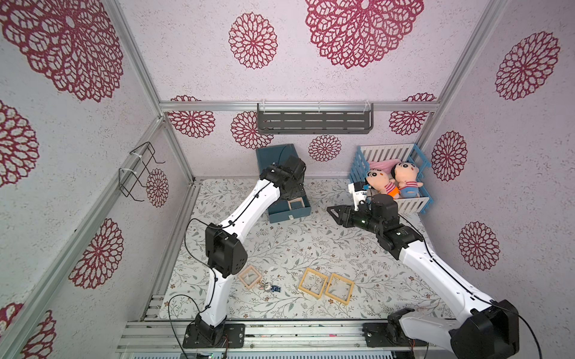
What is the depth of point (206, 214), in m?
1.09
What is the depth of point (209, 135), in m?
1.07
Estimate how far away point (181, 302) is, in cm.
83.1
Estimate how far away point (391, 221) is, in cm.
59.9
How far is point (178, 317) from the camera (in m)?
0.80
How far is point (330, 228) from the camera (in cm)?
103.4
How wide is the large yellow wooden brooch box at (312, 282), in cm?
9.7
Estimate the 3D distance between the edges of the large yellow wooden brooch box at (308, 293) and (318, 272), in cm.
8.9
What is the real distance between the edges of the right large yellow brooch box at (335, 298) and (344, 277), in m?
0.09
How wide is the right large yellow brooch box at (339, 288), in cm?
9.5
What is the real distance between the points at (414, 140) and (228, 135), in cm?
92.3
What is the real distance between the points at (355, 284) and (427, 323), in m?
0.32
